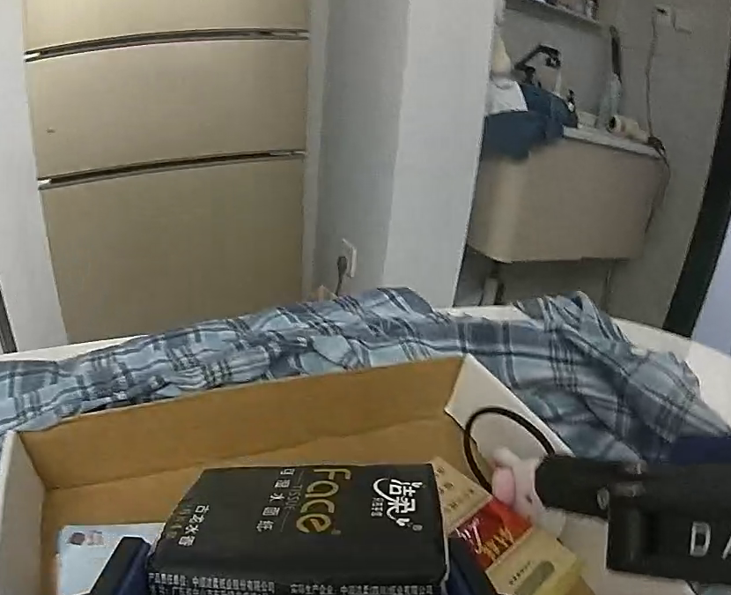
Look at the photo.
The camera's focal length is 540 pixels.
Estimate depth: the surface at column 616, row 242. (in metres) Number only.

1.71

Estimate depth: the surface at column 366, row 199. (in metres) Number only.

1.42

Estimate depth: the surface at column 666, row 99. (in metres) Number only.

1.74

Estimate depth: the surface at column 76, row 164. (in metres) Number only.

0.87

Estimate depth: the surface at column 579, row 297. (in metres) Number only.

0.46

Estimate depth: the surface at column 610, row 143. (in metres) Number only.

1.47

Estimate the distance from the camera to the surface at column 550, row 404. (in metres) Number only.

0.32

Taking depth into account, what's the distance between the surface at column 366, row 199 and the surface at column 610, row 143 in metres? Number only.

0.77

